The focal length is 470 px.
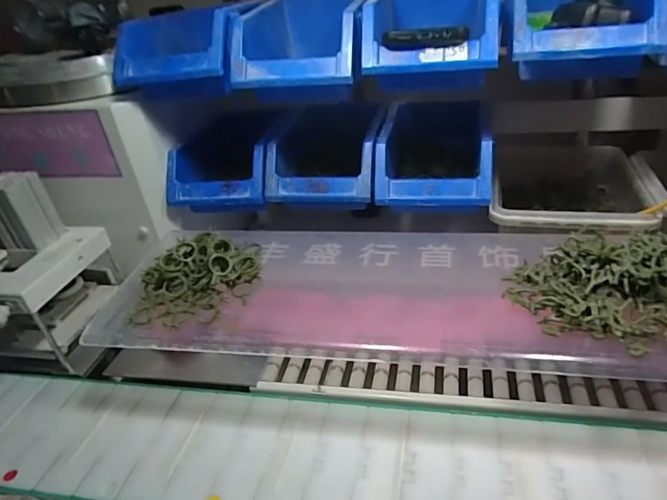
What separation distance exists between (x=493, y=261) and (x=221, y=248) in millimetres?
258

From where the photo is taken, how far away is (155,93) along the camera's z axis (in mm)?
540

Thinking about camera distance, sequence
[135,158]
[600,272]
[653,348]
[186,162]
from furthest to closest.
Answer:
[186,162]
[135,158]
[600,272]
[653,348]

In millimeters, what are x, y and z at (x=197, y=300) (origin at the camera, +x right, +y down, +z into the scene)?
(-124, 46, 437)

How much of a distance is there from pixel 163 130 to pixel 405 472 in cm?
45.1

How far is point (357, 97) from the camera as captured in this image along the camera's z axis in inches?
24.83

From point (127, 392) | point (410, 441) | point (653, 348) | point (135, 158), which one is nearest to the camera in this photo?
point (653, 348)

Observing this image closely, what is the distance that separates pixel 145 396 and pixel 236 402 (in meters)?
0.10

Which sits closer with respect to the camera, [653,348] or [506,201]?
[653,348]

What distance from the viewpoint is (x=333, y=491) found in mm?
366

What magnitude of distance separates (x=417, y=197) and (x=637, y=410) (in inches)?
11.09

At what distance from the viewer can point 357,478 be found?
1.225 feet

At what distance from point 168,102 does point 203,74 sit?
0.11m

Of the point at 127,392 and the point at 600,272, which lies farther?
the point at 127,392

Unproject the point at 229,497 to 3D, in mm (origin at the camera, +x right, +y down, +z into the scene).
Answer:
(-81, 196, 376)

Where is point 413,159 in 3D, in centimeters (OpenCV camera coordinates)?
(10.4, -11.7, 59.7)

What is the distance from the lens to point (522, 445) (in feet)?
1.23

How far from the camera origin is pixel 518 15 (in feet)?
1.29

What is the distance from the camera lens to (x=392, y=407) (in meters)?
0.43

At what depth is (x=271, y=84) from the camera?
1.475 ft

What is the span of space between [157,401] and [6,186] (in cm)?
27.1

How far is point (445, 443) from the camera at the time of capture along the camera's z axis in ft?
1.27

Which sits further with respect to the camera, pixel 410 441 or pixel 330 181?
pixel 330 181
